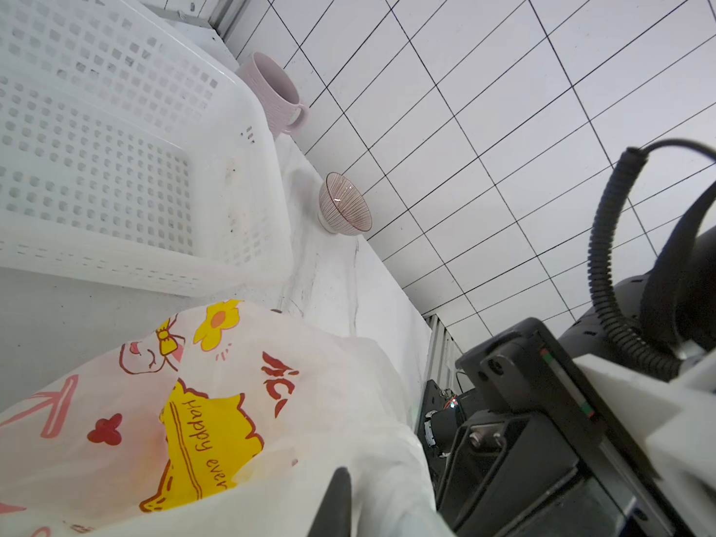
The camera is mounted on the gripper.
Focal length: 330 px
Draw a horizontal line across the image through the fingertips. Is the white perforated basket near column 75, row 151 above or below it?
above
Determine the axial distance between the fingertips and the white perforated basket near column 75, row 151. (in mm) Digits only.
270
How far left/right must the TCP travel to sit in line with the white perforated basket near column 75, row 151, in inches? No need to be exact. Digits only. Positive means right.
-11
